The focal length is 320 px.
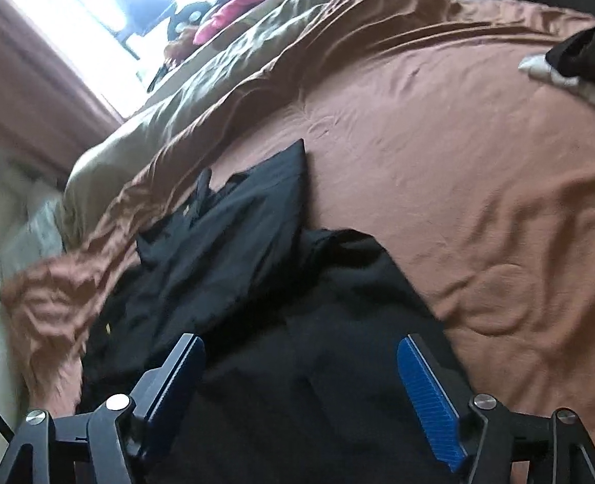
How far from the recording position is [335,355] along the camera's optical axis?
0.714 feet

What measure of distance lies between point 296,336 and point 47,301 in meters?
0.931

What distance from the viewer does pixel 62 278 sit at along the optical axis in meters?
0.788

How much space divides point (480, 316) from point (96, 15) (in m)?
2.564

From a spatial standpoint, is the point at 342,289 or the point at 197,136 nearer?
the point at 342,289

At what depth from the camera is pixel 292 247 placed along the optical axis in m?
0.292

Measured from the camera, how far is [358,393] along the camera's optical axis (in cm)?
18.9

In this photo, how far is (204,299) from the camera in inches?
13.05

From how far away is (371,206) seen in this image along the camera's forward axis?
29.6 centimetres

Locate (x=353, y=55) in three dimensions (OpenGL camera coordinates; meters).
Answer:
(0.110, 0.372, -0.563)

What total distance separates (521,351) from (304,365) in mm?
151

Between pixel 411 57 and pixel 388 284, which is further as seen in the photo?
pixel 411 57

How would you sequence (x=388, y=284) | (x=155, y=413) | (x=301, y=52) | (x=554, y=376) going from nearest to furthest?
(x=155, y=413) < (x=554, y=376) < (x=388, y=284) < (x=301, y=52)

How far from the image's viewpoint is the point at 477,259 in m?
0.196

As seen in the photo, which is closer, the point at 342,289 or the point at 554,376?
the point at 554,376

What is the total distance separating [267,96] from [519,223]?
1.982 ft

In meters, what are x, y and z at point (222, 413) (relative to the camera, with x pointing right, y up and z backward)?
(-0.064, -0.143, -0.241)

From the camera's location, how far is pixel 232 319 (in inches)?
11.55

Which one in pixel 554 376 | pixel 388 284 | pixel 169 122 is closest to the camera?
pixel 554 376

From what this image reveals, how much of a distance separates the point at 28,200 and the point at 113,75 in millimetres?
826

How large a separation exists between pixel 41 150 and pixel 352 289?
177.6 centimetres

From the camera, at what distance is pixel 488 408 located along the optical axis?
0.064 meters

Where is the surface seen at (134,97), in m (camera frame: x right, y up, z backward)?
(-0.925, 0.826, -1.541)
